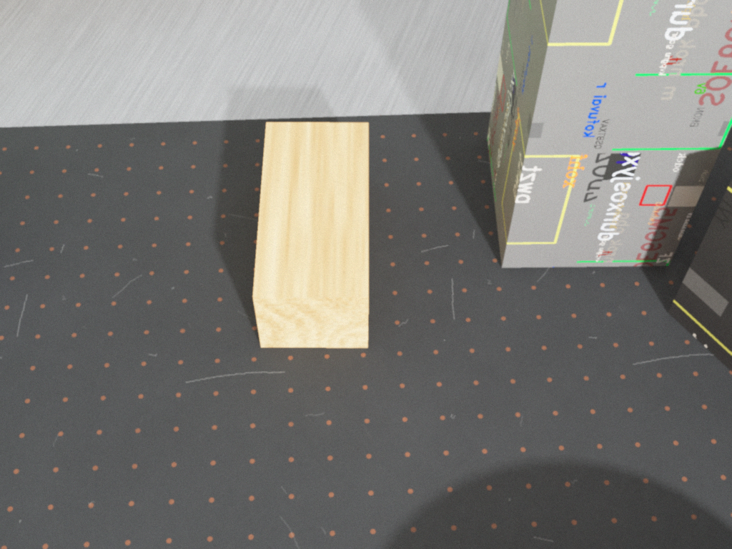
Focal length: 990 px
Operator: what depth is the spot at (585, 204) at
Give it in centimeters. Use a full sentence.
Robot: The distance between the lens and the spot at (585, 204) is 38.3 centimeters.
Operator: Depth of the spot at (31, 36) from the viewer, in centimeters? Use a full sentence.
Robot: The picture puts the spot at (31, 36) at a depth of 49.7 centimeters.
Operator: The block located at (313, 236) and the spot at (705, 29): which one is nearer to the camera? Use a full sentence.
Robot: Between the spot at (705, 29) and the block located at (313, 236), the nearer to the camera turns out to be the spot at (705, 29).
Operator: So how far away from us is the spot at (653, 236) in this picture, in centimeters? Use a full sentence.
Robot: The spot at (653, 236) has a depth from the camera of 40.1 centimeters.
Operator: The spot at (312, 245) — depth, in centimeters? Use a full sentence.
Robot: The z-distance from the camera to the spot at (312, 245) is 37.9 centimeters.
